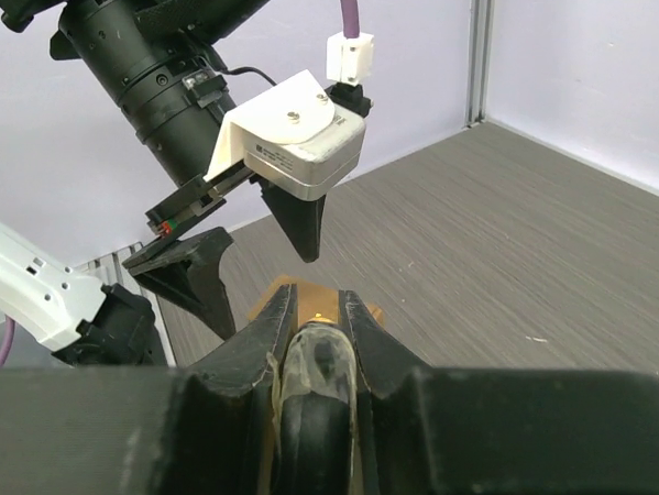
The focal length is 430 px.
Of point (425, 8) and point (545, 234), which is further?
point (425, 8)

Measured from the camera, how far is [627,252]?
557mm

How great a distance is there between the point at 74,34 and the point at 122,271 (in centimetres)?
52.6

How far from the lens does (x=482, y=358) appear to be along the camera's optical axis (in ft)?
1.562

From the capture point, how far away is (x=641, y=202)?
621mm

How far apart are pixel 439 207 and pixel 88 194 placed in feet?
1.790

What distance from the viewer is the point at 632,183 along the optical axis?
66.0 cm

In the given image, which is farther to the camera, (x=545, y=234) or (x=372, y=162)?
(x=372, y=162)

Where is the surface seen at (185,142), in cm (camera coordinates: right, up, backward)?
(-7.7, 5.6, -23.0)

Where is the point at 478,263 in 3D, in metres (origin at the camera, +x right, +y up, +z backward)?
(0.200, -0.021, -0.582)

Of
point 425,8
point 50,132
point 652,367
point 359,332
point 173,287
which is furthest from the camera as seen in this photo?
point 425,8

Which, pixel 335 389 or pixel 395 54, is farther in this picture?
pixel 395 54

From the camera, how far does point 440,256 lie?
23.76 inches

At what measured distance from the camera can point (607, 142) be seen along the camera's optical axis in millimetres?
699

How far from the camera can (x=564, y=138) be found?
30.12 inches

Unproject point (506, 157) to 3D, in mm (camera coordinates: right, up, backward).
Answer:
(311, 158, -757)

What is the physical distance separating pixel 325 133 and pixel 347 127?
0.45 inches

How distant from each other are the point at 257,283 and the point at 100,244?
296mm

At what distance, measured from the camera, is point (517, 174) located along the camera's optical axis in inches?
28.31

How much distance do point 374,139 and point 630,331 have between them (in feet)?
1.762

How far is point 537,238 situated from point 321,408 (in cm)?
60.0

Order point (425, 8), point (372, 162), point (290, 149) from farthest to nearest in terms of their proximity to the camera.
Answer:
point (372, 162) > point (425, 8) > point (290, 149)

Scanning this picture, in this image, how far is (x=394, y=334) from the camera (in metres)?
0.517
